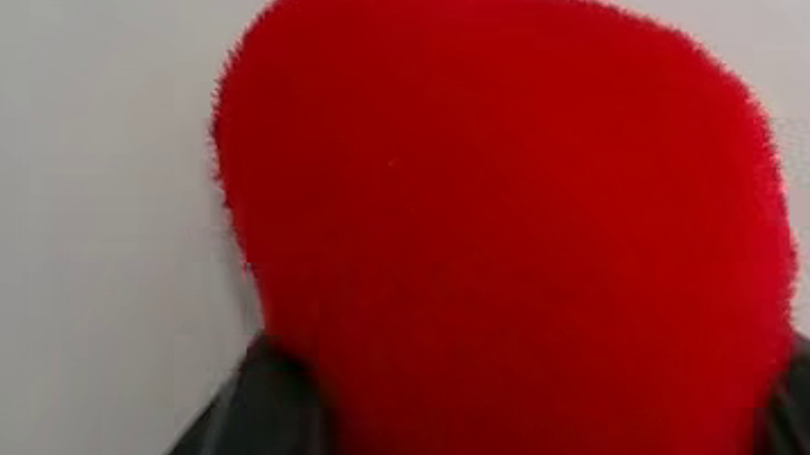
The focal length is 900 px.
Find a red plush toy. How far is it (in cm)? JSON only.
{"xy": [505, 202], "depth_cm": 6.9}
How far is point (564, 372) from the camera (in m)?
0.064
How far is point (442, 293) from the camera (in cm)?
6.7
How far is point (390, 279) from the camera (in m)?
0.070
